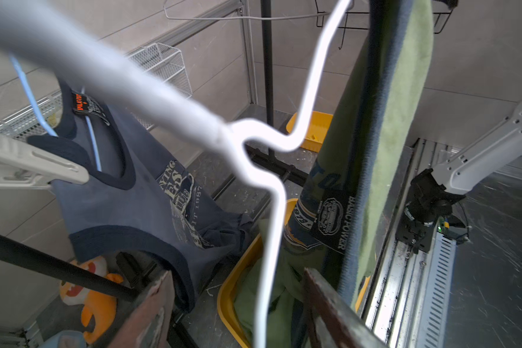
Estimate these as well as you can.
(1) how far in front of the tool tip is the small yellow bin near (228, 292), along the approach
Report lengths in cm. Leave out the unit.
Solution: 24.2
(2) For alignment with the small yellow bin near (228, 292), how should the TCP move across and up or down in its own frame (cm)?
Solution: 2.0 left; 37.5 down
